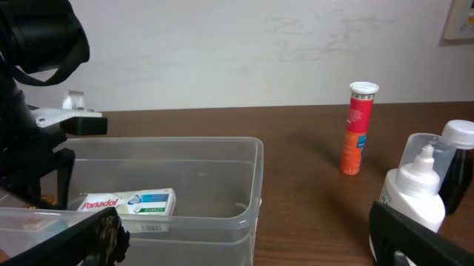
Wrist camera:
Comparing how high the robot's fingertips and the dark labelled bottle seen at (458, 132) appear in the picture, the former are lower.
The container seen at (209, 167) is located 228mm from the end effector's fingertips.
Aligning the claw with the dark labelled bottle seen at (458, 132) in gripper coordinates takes 230mm to the right and 31mm down.
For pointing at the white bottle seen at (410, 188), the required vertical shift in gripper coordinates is down.
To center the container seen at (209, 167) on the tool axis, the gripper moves 34mm to the left and 104mm down.
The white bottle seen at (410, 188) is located 175mm from the end effector's fingertips.
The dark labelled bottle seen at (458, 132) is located 278mm from the end effector's fingertips.
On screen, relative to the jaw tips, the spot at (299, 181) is higher.
